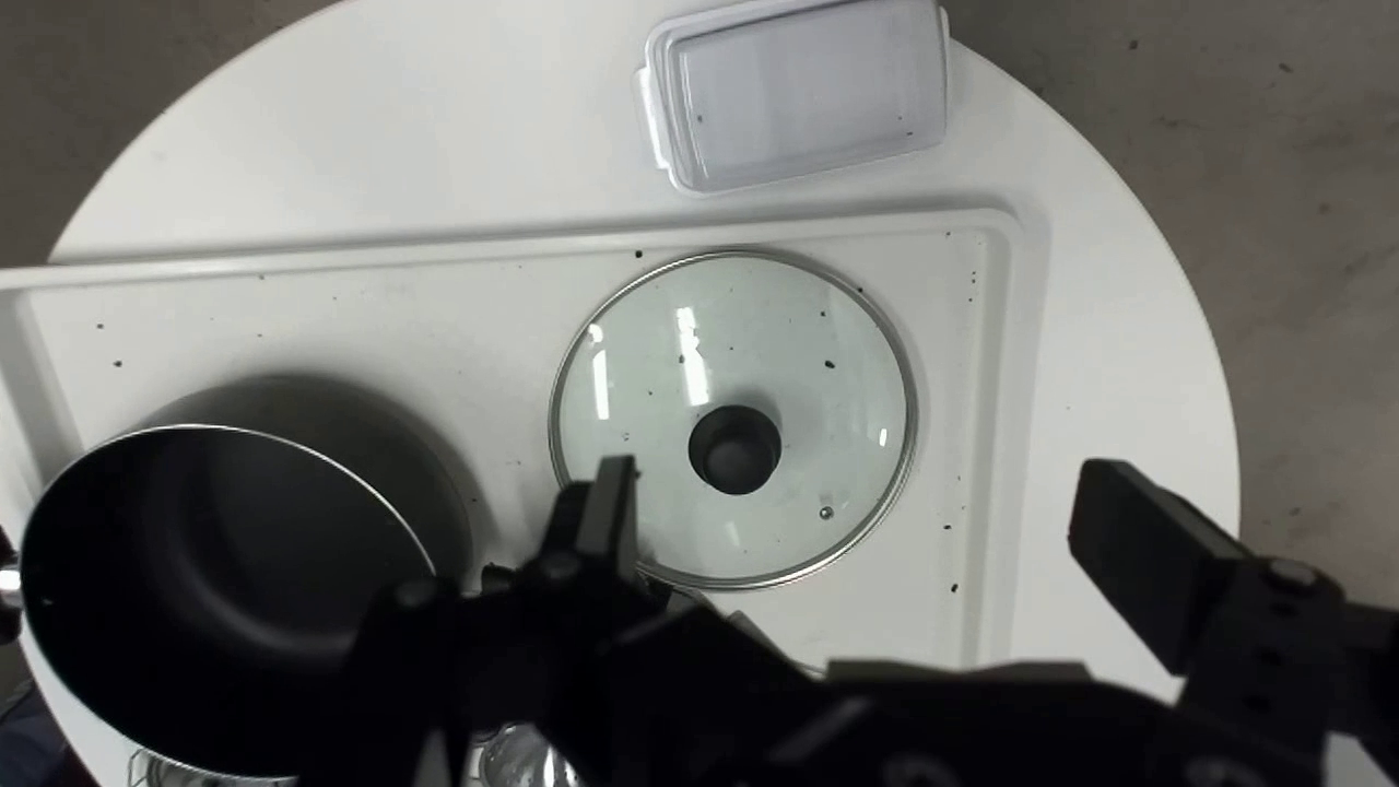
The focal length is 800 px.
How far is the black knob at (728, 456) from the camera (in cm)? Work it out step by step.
Real span ~ 5.5 cm
Opposite edges: (710, 485), (759, 411)
Apparent span = sqrt((759 - 710)**2 + (485 - 411)**2) = 89 px
Distance from the camera = focal length * real span / apparent span = 800 * 5.5 / 89 = 49.4 cm
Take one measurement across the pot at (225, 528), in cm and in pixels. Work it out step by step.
Real span ~ 26.7 cm
Opposite edges: (98, 716), (370, 395)
Apparent span = sqrt((370 - 98)**2 + (716 - 395)**2) = 421 px
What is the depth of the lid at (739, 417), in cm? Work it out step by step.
Real span ~ 24.4 cm
Opposite edges: (621, 290), (855, 542)
Apparent span = sqrt((855 - 621)**2 + (542 - 290)**2) = 344 px
Distance from the camera = focal length * real span / apparent span = 800 * 24.4 / 344 = 56.7 cm
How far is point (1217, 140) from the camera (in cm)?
119.5
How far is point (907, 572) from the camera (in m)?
0.586
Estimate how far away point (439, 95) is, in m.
0.471
